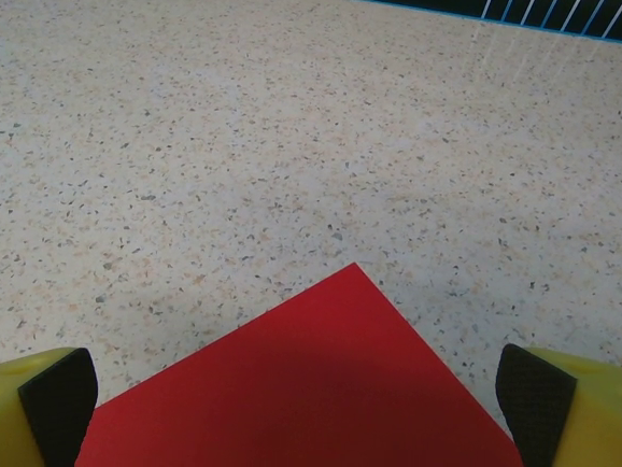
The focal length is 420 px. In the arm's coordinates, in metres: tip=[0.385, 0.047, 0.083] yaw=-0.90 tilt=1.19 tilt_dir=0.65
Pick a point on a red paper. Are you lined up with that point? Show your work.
Red paper: at (326, 381)
Going straight down, the gripper lands at: (284, 451)
Offset right in the image ~ 0.016 m
Offset up in the image ~ 0.025 m
Image right, in the arm's axes = (cos(yaw), sin(yaw)) = (cos(-0.90), sin(-0.90)) = (0.622, -0.783)
Image up, in the arm's axes = (-sin(yaw), cos(yaw)) = (0.783, 0.622)
Move = offset right * image right + offset up * image up = 0.016 * (0.622, -0.783) + 0.025 * (0.783, 0.622) = (0.030, 0.003) m
Target = tip + move = (0.385, 0.047) + (0.030, 0.003) = (0.415, 0.050) m
Length of the move = sqrt(0.030**2 + 0.003**2) = 0.030 m
Lined up (within 0.02 m)? 0.030 >= 0.02, so no
